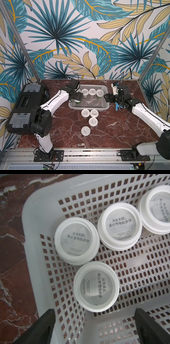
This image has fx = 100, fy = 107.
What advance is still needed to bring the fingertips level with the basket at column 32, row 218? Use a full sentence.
The gripper's remaining advance to be level with the basket at column 32, row 218 is 7.7 centimetres.
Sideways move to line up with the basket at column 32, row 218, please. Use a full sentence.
Measured sideways from the fingers, the position of the basket at column 32, row 218 is 8.5 centimetres left.
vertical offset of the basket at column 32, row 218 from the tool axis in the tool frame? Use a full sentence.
In the wrist camera image, the vertical offset of the basket at column 32, row 218 from the gripper's pointing line is 7.5 centimetres up.
